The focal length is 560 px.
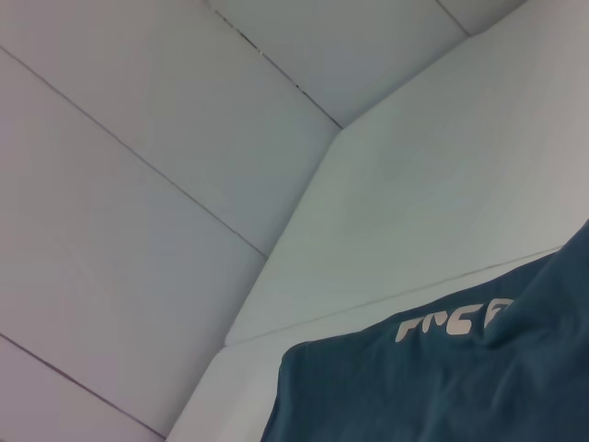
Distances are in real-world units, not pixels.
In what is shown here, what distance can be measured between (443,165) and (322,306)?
10.00 inches

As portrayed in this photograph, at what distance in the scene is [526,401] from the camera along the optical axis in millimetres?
372

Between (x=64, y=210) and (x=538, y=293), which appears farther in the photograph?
(x=64, y=210)

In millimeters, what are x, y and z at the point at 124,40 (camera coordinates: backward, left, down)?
(-1055, 329, -343)

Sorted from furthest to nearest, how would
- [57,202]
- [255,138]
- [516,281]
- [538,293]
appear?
1. [255,138]
2. [57,202]
3. [516,281]
4. [538,293]

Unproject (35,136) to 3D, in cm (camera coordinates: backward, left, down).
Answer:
(-93.9, 44.1, -14.5)

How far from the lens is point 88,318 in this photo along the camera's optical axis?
3.051 ft

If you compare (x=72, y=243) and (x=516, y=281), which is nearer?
(x=516, y=281)

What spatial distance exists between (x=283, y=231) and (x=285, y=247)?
0.093 metres

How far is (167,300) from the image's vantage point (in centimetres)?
100.5

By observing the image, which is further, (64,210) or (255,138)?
(255,138)

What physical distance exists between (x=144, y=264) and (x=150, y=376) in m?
0.192

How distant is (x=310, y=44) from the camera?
1163 millimetres

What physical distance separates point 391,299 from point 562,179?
0.716 ft

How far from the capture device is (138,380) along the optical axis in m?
0.949

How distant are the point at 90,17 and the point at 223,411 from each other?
0.737 m

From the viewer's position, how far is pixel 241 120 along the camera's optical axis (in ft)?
3.805

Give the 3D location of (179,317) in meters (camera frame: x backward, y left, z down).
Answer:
(-1.009, 0.217, 0.169)

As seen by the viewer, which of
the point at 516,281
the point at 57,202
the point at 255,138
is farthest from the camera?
the point at 255,138

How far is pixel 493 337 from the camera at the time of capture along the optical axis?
41.6cm

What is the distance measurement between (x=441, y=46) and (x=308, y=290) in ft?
1.837

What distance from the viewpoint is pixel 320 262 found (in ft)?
2.891

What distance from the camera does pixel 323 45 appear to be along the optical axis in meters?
1.154
